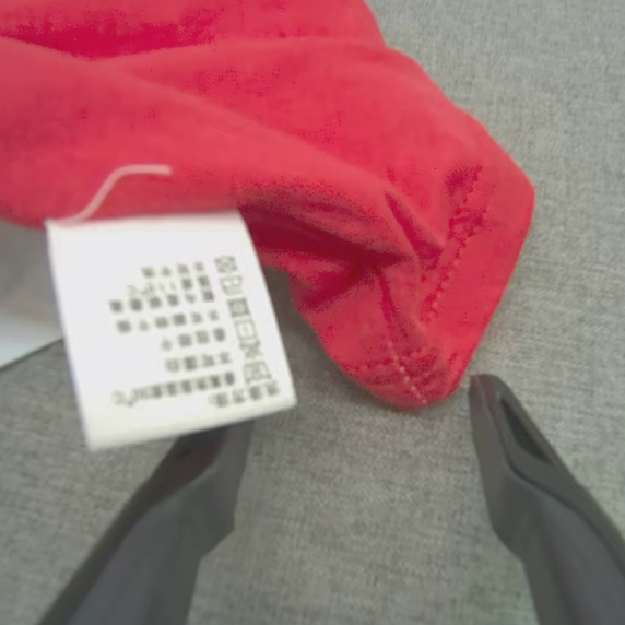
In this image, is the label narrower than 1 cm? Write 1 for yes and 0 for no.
0

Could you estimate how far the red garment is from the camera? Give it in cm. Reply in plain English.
That's 6.9 cm.

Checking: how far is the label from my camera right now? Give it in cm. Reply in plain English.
Somewhere near 6.8 cm.

